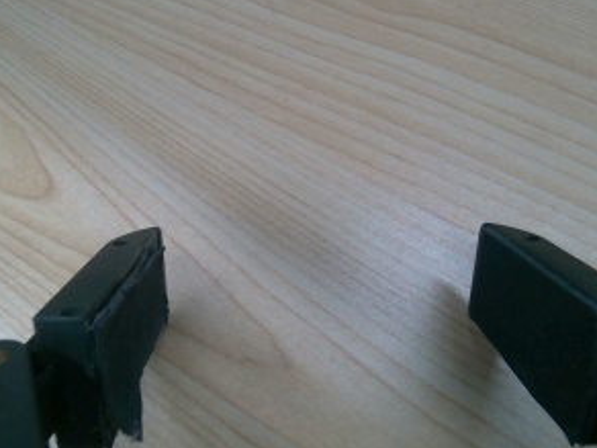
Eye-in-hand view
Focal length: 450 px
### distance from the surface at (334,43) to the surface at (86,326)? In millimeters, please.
It's about 130 mm.

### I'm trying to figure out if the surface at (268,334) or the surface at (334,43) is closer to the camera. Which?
The surface at (268,334) is closer to the camera.

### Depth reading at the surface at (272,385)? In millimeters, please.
Roughly 104 mm from the viewpoint.

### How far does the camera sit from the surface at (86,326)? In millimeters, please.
It's about 60 mm away.

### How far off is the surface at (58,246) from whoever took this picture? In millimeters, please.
118 mm.

